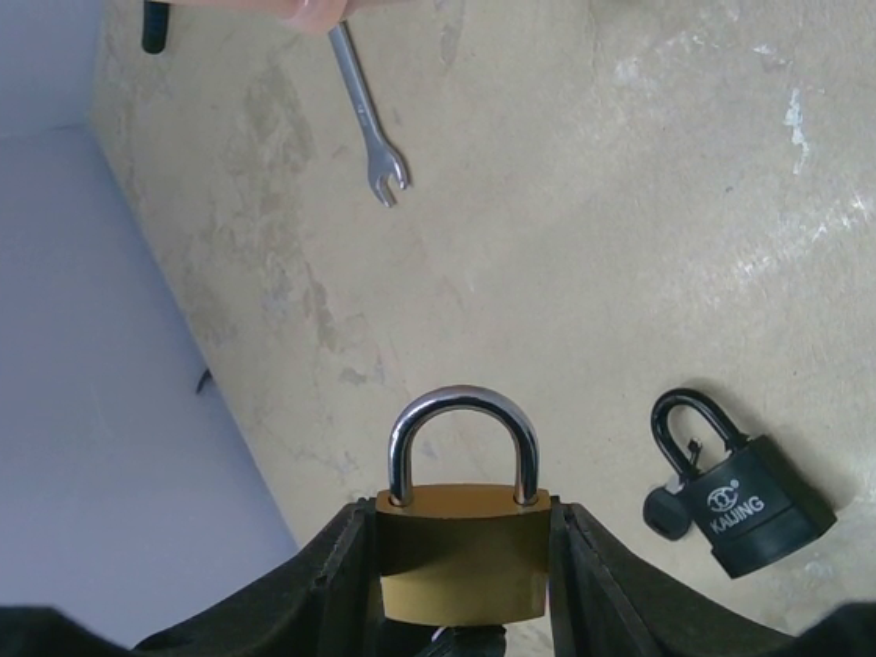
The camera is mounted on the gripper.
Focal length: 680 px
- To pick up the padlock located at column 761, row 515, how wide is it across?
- 2.1 in.
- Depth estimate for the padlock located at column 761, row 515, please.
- 11.5 in.
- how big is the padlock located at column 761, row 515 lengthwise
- 3.4 in.
